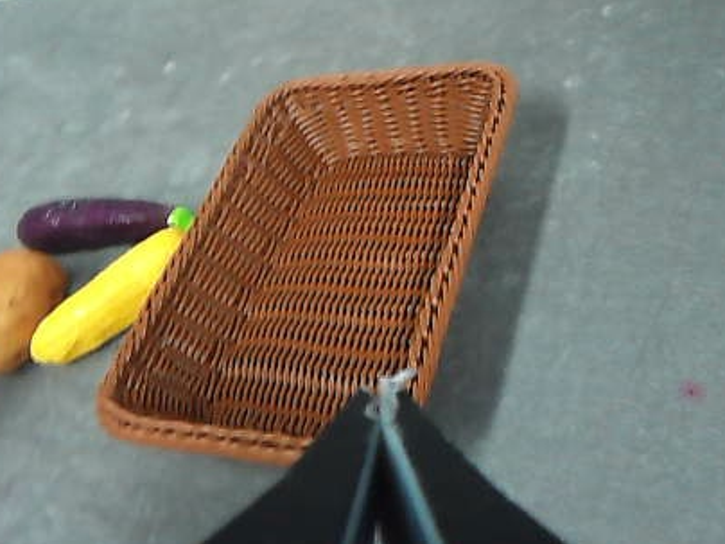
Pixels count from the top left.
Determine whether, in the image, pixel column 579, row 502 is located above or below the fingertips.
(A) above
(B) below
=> (B) below
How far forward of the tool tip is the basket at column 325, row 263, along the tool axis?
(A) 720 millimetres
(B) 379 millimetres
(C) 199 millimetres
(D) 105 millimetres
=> (B) 379 millimetres
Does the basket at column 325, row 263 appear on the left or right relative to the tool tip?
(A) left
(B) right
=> (A) left
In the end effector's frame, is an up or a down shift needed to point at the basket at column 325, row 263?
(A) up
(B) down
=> (B) down
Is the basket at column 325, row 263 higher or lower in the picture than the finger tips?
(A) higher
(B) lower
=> (A) higher
